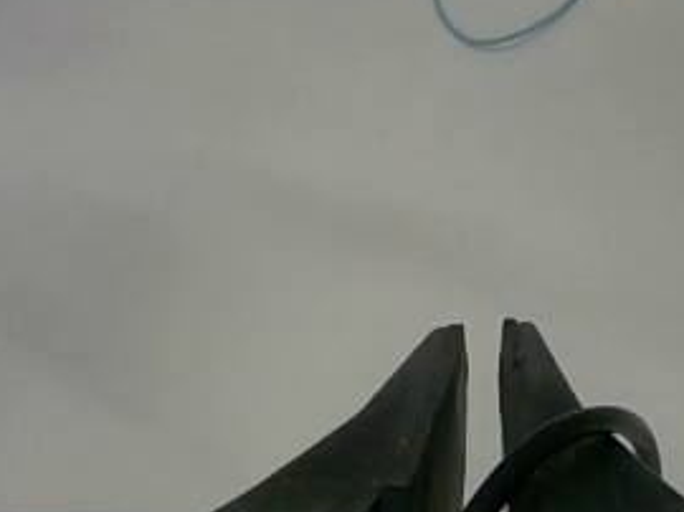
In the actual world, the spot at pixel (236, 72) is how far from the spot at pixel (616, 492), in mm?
Around 425 millimeters, point to point.
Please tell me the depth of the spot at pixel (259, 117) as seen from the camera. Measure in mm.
It's 469 millimeters away.
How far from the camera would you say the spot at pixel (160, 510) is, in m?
Close to 0.44 meters.
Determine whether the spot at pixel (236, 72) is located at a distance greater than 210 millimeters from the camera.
yes
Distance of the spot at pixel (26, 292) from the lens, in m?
The camera is 0.53 meters from the spot at pixel (26, 292).
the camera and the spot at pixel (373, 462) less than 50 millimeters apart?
no
